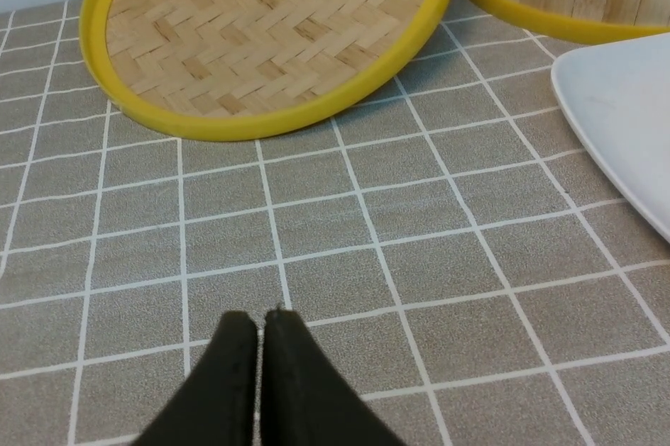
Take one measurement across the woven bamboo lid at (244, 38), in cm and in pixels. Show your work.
Actual size ≈ 23.9 cm
Endpoints: (81, 38), (429, 38)
Size in pixels = 429 - 81 = 348 px
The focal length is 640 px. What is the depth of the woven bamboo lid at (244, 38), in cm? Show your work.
Distance = focal length × actual size / size in pixels = 640 × 23.9 / 348 = 44.0 cm
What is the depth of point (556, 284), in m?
0.279
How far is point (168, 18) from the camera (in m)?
0.473
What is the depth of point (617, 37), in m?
0.395
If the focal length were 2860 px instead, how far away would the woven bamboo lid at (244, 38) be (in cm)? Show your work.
Distance = focal length × actual size / size in pixels = 2860 × 23.9 / 348 = 196.4 cm
